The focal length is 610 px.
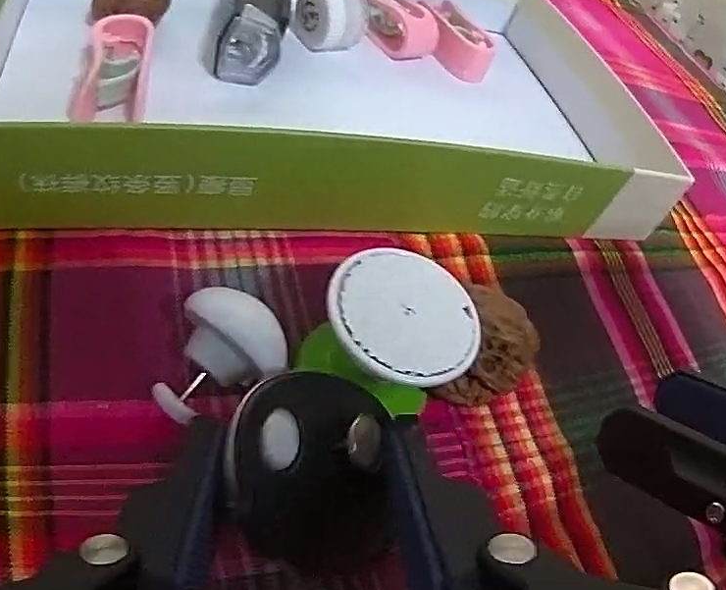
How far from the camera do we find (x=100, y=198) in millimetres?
138

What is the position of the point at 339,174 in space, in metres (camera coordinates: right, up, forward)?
(-0.006, 0.031, 0.153)

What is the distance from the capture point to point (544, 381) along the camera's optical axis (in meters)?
0.168

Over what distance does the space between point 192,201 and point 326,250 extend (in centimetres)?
4.1

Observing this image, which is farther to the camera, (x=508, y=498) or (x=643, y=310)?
(x=643, y=310)

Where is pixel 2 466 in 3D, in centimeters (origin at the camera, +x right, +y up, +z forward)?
(-7.5, -3.7, 10.7)

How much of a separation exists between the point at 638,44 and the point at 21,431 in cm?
44.7

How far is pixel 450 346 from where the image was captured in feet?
0.407

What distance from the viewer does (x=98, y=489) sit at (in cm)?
11.2

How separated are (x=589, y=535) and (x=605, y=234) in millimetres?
114

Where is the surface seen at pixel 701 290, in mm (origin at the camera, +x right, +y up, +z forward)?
(141, 1, 222)

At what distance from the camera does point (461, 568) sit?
7.6cm

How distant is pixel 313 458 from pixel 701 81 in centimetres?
43.8

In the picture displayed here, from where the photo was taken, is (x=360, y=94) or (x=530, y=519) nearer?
(x=530, y=519)

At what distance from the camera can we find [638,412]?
0.449 ft

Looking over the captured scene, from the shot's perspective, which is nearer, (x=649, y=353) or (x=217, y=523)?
(x=217, y=523)

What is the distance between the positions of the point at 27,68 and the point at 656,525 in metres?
0.249

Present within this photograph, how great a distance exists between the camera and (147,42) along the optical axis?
174 millimetres

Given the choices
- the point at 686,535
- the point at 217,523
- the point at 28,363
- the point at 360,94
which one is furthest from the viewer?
the point at 360,94

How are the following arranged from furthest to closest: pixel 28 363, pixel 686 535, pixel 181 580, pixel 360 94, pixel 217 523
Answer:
pixel 360 94 > pixel 686 535 > pixel 28 363 > pixel 217 523 > pixel 181 580

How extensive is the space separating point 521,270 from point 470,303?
0.210 ft

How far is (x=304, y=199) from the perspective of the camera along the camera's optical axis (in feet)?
0.519

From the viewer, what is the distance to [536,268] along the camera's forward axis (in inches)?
7.63
